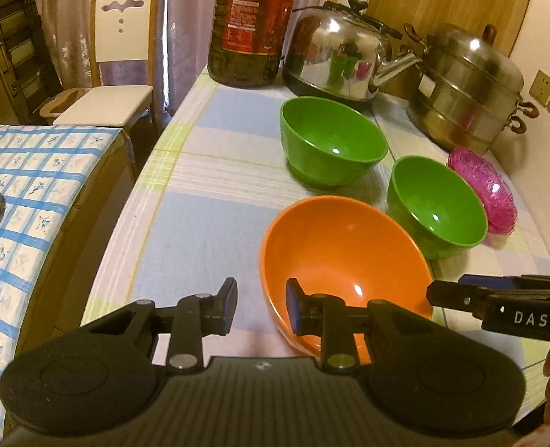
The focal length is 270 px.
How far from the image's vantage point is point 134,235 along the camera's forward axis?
261 millimetres

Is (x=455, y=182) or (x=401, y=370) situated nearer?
(x=401, y=370)

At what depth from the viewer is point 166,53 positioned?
4.199 feet

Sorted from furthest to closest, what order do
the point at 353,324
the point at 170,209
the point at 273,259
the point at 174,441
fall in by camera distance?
the point at 170,209
the point at 273,259
the point at 353,324
the point at 174,441

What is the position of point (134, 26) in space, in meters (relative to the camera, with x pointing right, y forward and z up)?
(-0.664, 0.904, 0.948)

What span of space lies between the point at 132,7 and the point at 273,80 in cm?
99.8

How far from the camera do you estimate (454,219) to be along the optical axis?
32.5 cm

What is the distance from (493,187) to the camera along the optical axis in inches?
16.45

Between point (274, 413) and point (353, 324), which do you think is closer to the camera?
point (274, 413)

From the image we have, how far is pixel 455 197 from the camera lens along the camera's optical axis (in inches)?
12.80

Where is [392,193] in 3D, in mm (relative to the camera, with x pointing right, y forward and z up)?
(134, 285, 34)

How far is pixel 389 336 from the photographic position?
0.225 ft

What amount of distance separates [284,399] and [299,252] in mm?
192

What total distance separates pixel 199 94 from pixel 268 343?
0.46 metres

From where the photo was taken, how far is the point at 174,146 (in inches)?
14.12

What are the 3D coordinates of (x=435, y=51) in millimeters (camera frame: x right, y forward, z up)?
(358, 423, 373)

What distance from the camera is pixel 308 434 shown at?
39 mm

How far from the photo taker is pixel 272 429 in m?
0.04

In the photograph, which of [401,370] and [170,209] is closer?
[401,370]

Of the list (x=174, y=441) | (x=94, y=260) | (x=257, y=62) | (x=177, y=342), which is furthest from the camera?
(x=94, y=260)

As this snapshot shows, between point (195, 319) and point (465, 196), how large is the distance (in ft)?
1.25

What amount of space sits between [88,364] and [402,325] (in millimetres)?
94

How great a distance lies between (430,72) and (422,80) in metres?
0.04
